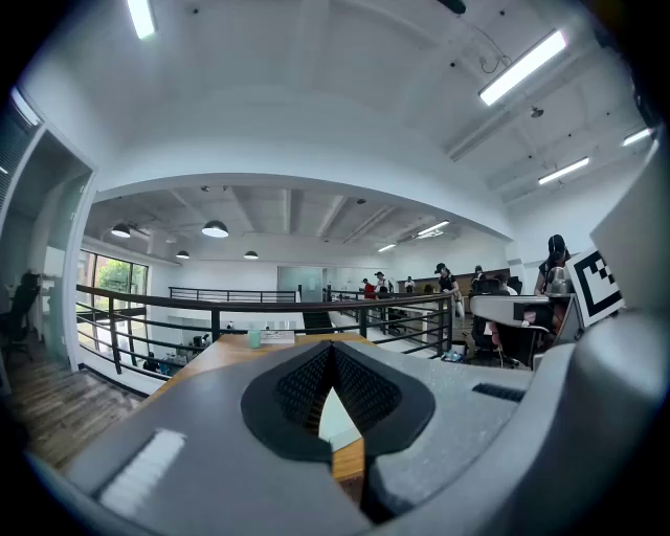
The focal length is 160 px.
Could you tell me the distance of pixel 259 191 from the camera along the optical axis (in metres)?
3.786

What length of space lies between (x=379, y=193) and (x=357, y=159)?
489 mm

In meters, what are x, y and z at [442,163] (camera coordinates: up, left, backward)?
(1.847, -1.966, -2.231)

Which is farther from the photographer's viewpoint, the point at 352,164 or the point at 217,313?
the point at 352,164

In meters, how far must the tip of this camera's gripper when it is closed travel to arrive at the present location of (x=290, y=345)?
0.957

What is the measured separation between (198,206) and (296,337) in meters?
5.225

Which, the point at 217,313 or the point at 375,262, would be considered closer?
the point at 217,313

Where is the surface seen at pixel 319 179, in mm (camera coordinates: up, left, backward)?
(861, 142, -1460)

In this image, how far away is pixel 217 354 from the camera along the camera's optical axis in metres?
0.647

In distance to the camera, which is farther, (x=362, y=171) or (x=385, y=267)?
(x=385, y=267)

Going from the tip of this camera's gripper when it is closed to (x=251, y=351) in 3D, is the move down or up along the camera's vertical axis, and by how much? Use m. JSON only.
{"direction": "down", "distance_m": 0.429}

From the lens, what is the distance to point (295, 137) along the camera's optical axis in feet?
4.836

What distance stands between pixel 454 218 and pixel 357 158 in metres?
1.844

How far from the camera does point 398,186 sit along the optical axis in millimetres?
1756

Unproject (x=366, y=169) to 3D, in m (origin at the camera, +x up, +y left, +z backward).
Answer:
(1.134, -0.387, -1.663)

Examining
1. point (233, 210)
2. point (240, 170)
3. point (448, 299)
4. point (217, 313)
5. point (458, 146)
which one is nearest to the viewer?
point (217, 313)

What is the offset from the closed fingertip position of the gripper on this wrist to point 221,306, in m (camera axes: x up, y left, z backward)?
(-0.279, 0.921, -0.990)

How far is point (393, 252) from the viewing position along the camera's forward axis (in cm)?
697.2

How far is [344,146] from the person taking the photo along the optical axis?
1.642 m

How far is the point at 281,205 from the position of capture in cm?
463.2

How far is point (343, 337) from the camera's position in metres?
1.110

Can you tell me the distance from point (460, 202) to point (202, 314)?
8.179 meters

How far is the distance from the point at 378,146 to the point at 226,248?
6328 millimetres

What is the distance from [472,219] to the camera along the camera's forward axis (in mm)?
2201

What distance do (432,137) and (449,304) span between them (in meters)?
3.003

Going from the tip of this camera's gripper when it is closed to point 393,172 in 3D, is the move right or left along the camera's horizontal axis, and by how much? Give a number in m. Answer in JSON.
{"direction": "right", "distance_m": 0.753}

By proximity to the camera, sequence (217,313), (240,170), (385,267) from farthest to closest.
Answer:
(385,267), (240,170), (217,313)
